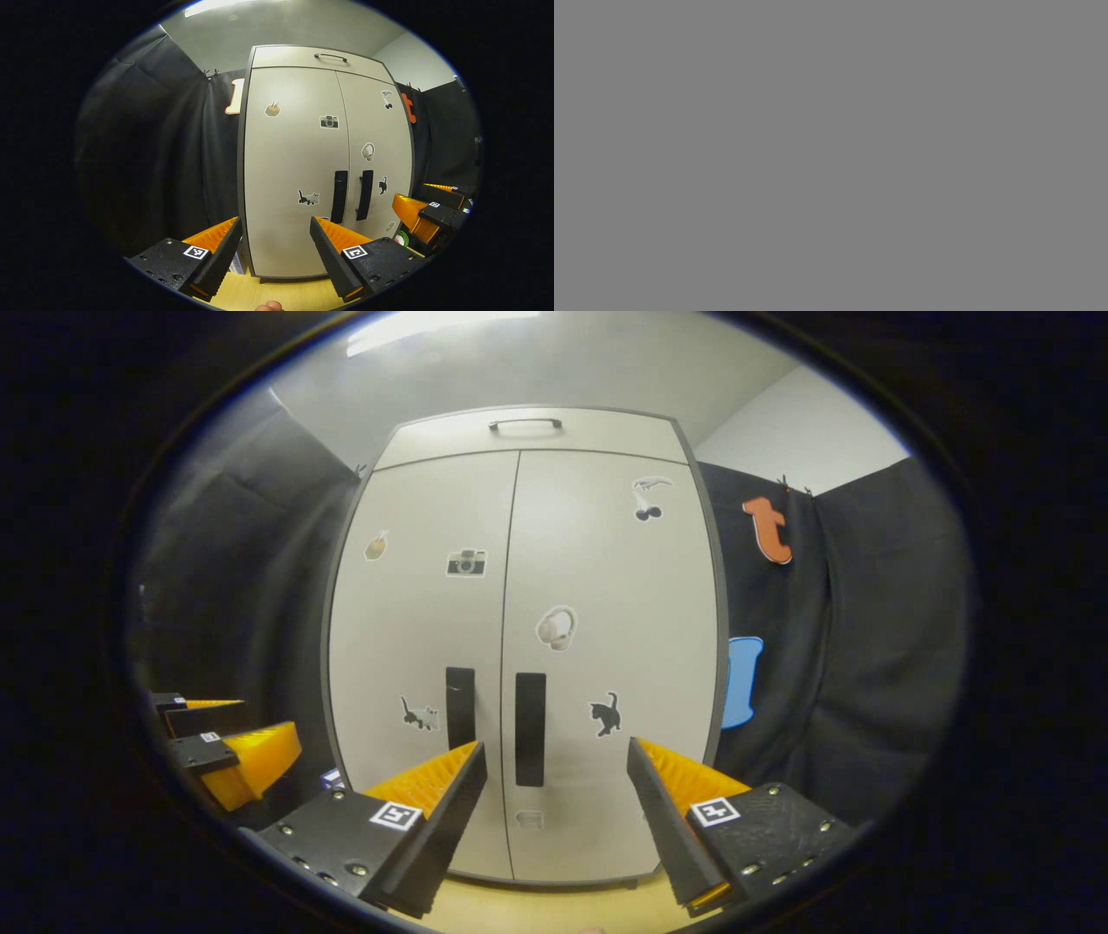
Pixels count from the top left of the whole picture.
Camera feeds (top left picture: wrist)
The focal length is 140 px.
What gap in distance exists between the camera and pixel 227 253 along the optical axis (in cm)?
8.2

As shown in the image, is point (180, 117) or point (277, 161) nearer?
point (277, 161)

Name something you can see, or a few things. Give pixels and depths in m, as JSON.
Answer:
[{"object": "cat", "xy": [308, 198], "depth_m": 0.307}]

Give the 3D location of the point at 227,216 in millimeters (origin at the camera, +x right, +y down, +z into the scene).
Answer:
(-308, 416, 746)

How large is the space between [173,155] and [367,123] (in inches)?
30.05

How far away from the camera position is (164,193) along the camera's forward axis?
431 millimetres

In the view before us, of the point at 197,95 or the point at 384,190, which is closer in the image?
the point at 384,190

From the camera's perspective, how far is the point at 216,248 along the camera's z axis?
0.252ft

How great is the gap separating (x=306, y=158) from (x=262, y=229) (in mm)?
230

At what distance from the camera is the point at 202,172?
752 millimetres

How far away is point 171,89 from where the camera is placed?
0.430 m

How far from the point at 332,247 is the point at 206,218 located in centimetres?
88.6

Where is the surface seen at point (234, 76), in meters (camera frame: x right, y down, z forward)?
(-0.304, -0.648, 0.782)

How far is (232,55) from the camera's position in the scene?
31.08 inches

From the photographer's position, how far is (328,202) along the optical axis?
305mm

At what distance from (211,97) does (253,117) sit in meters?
0.704

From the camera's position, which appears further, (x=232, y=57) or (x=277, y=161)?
(x=232, y=57)

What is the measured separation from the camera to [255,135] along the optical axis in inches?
12.31
